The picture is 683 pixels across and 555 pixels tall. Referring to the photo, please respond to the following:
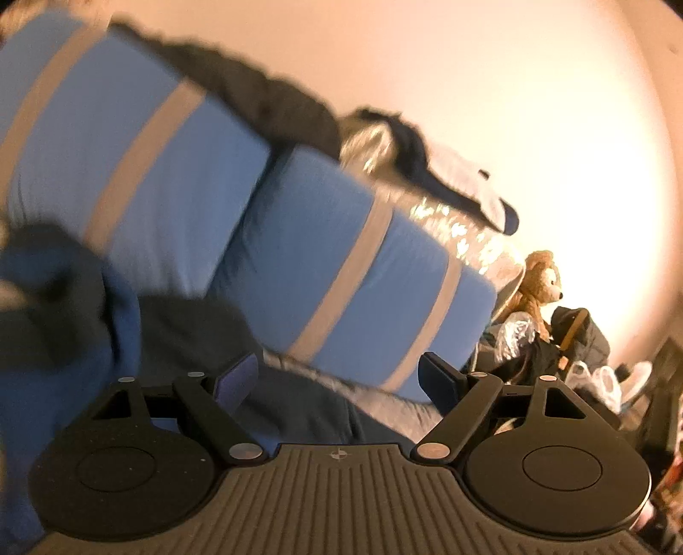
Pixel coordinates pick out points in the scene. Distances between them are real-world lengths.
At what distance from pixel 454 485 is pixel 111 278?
36.6cm

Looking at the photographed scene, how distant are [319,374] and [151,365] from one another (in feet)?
1.037

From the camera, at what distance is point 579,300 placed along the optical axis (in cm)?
125.4

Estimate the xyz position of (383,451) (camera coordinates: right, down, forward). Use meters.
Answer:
(0.009, 0.035, 0.061)

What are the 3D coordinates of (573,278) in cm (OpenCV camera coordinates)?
(106.9, -3.3, 116.3)

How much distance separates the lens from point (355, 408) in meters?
0.491

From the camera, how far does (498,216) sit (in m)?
0.666

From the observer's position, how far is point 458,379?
103mm

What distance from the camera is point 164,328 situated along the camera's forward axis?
13.50 inches

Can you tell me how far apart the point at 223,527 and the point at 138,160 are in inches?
16.62

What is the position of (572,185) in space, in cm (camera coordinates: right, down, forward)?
(87.7, -37.9, 91.6)

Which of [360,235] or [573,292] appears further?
[573,292]

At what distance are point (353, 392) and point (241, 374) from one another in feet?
1.588

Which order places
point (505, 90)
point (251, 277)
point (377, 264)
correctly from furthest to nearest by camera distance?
point (505, 90), point (377, 264), point (251, 277)

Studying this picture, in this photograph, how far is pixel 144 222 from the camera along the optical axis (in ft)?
1.152

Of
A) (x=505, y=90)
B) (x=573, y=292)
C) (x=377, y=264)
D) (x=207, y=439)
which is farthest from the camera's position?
(x=573, y=292)

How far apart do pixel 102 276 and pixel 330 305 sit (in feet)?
1.107

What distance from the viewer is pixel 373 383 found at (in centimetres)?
59.7

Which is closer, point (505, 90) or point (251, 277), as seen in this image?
point (251, 277)

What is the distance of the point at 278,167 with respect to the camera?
1.462ft

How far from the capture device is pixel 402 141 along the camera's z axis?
56.5cm

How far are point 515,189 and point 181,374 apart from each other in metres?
1.024
